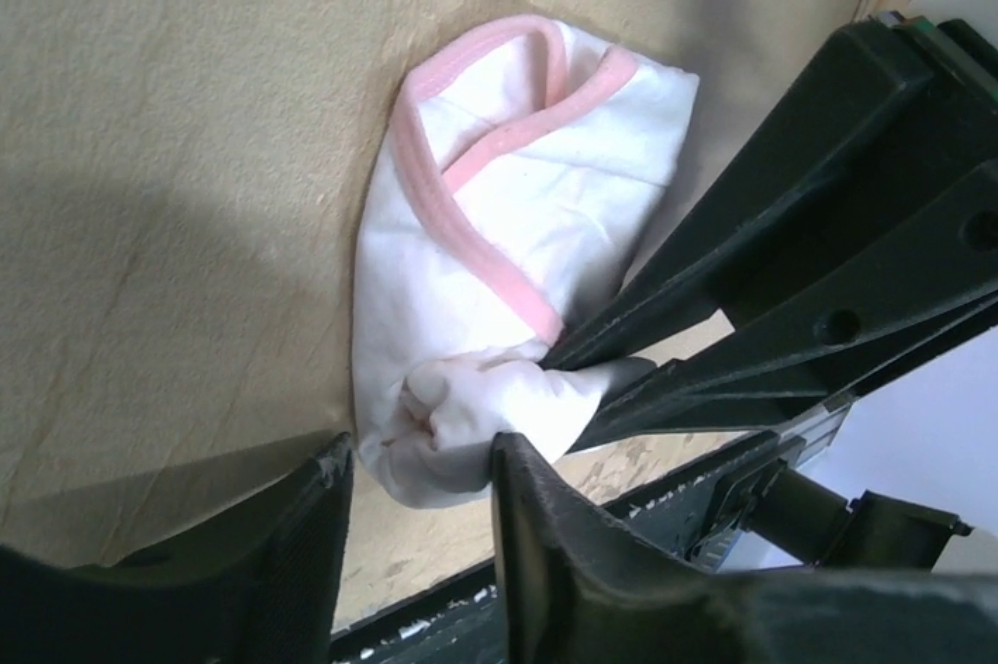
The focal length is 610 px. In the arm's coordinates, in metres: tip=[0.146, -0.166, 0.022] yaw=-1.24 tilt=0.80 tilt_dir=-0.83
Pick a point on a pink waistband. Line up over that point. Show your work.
Pink waistband: at (430, 186)
Where the gripper would land: (434, 445)
Gap right in the picture ≈ 0.005 m
Gap up in the picture ≈ 0.062 m
Picture right, in the arm's axes = (cos(yaw), sin(yaw)) = (cos(-1.24), sin(-1.24)) = (0.325, -0.946)
Picture up, in the arm's axes = (-sin(yaw), cos(yaw)) = (0.946, 0.325)
Move = gap right × picture right + gap up × picture up = 0.005 × (0.325, -0.946) + 0.062 × (0.946, 0.325) = (0.060, 0.015) m
Goal = tip + move = (0.146, -0.166) + (0.060, 0.015) = (0.206, -0.151) m
Distance to move = √(0.060² + 0.015²) = 0.062 m
Already lined up (within 0.02 m)? 0.062 ≥ 0.02, so no
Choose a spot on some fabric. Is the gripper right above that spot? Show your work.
Fabric: at (534, 139)
Where the gripper would land: (434, 445)
Gap right in the picture ≈ 0.037 m
Gap up in the picture ≈ 0.067 m
Picture right, in the arm's axes = (cos(yaw), sin(yaw)) = (cos(-1.24), sin(-1.24)) = (0.325, -0.946)
Picture up, in the arm's axes = (-sin(yaw), cos(yaw)) = (0.946, 0.325)
Move = gap right × picture right + gap up × picture up = 0.037 × (0.325, -0.946) + 0.067 × (0.946, 0.325) = (0.075, -0.013) m
Goal = tip + move = (0.146, -0.166) + (0.075, -0.013) = (0.221, -0.179) m
Distance to move = √(0.075² + (-0.013)²) = 0.076 m
Lined up (within 0.02 m)? 0.076 ≥ 0.02, so no
